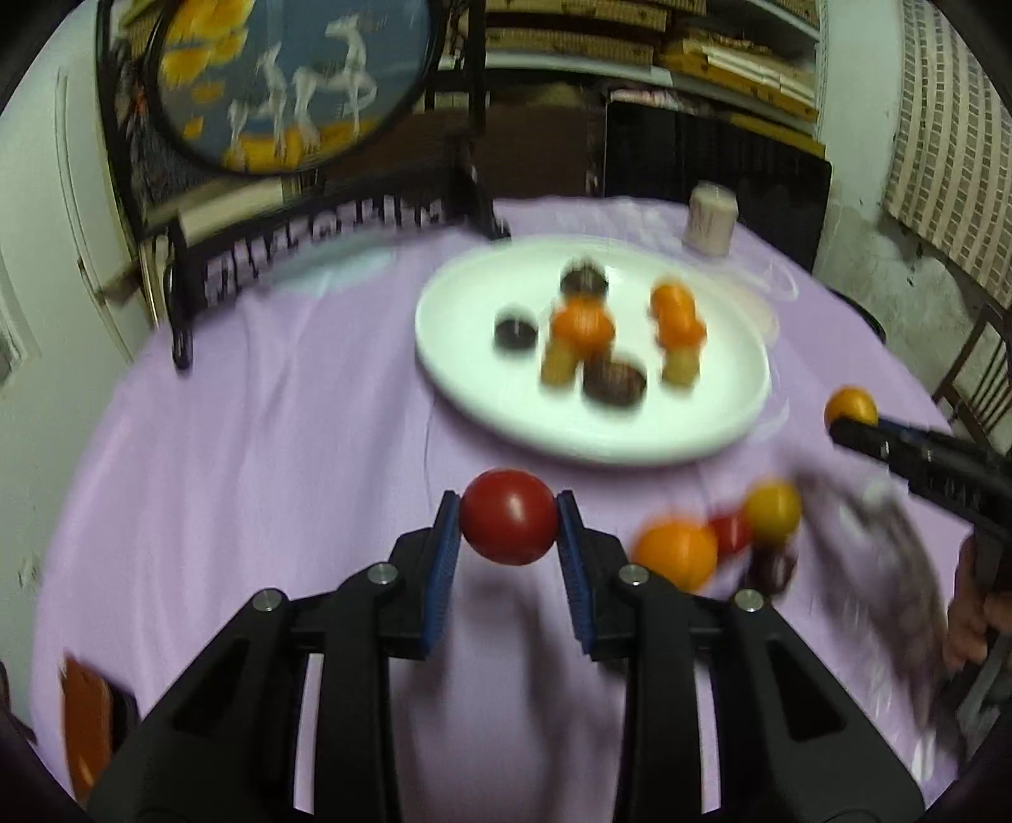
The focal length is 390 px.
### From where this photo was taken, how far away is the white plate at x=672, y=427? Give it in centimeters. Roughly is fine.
22 centimeters

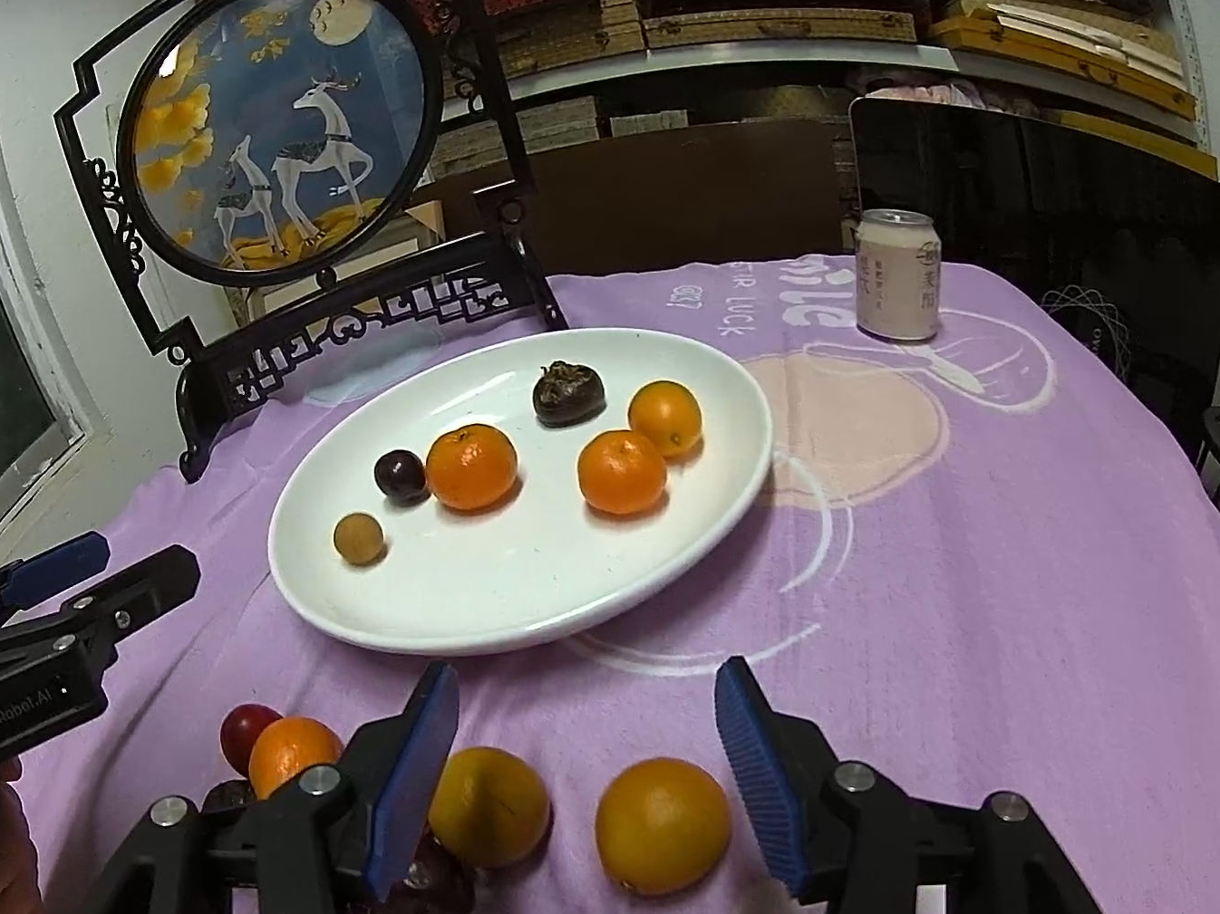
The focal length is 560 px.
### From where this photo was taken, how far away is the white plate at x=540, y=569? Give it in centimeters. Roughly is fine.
23 centimeters

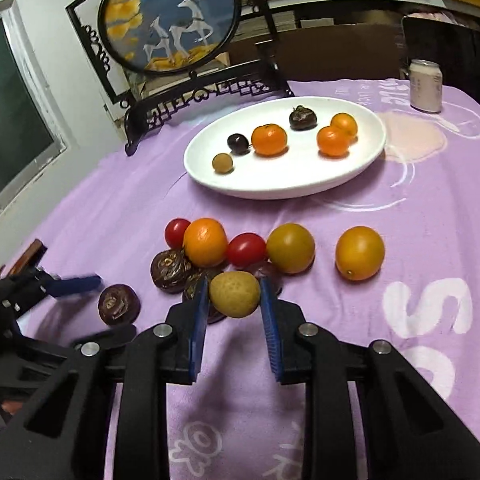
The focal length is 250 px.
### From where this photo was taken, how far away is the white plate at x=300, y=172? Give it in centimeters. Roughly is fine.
26 centimeters

